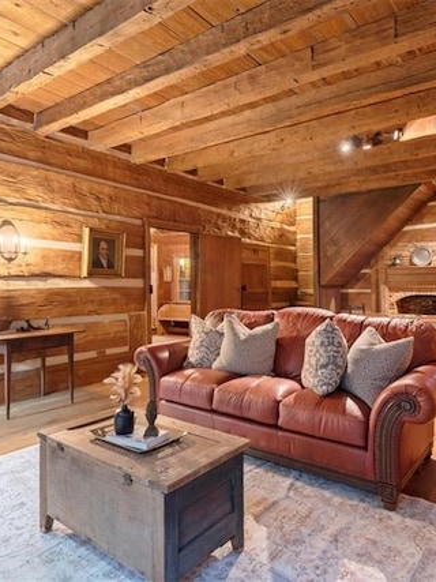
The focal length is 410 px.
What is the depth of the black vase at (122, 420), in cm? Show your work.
Edge pixels: (124, 404), (124, 435)
Real span ≈ 14.1 cm
Apparent span = 435 − 404 = 31 px
Distance = focal length × real span ÷ apparent span = 410 × 14.1 ÷ 31 = 186.5 cm
